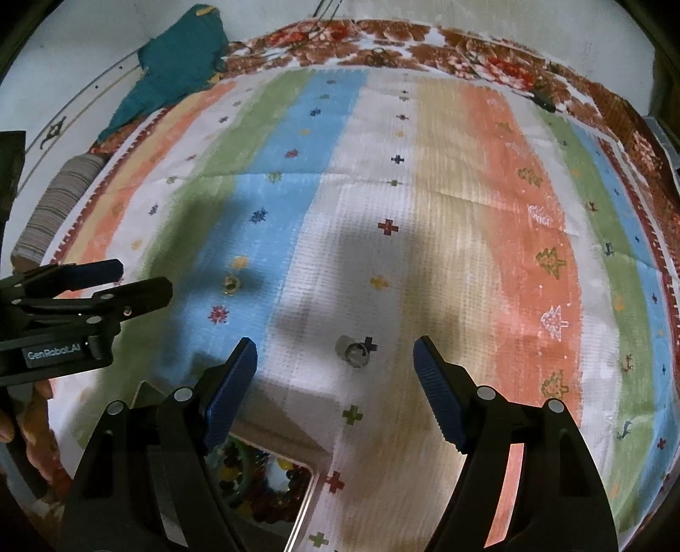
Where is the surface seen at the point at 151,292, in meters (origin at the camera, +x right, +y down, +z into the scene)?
(-0.102, 0.008, 0.115)

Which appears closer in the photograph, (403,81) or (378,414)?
(378,414)

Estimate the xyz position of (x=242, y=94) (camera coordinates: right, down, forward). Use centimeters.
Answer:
(-21.5, -40.8, 44.7)

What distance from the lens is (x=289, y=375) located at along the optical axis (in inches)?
7.88

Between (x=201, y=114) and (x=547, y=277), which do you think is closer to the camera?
(x=547, y=277)

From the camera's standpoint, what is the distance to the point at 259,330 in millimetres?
220

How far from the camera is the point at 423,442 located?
6.40 inches

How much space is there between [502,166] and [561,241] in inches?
5.08

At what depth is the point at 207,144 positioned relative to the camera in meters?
0.37

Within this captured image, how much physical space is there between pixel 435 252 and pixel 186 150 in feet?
1.43

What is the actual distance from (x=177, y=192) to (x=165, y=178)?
0.221 feet

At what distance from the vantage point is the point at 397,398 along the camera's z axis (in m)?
0.18

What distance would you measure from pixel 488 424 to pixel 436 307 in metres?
0.16

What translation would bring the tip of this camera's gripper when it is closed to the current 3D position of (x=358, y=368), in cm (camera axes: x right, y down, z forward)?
(1.4, 3.5, 6.8)

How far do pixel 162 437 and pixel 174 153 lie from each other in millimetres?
494

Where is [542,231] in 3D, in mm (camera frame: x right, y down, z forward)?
(235, -54, 233)

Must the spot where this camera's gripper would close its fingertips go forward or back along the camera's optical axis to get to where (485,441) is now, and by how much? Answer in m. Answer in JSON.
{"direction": "back", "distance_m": 0.075}

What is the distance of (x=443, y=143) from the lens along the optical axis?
30.6cm

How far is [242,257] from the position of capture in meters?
0.26

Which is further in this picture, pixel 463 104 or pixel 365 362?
pixel 463 104

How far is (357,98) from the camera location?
378mm

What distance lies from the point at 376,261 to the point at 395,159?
147 mm

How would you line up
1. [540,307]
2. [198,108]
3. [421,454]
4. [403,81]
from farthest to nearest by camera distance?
[198,108], [403,81], [540,307], [421,454]

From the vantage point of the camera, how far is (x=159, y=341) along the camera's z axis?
0.22 m

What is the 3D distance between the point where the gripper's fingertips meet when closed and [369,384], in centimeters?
7.9

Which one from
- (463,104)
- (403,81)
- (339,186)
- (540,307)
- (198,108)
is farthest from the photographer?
(198,108)

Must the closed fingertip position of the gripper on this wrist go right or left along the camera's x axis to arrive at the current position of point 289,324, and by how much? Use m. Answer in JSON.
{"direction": "left", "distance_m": 0.044}
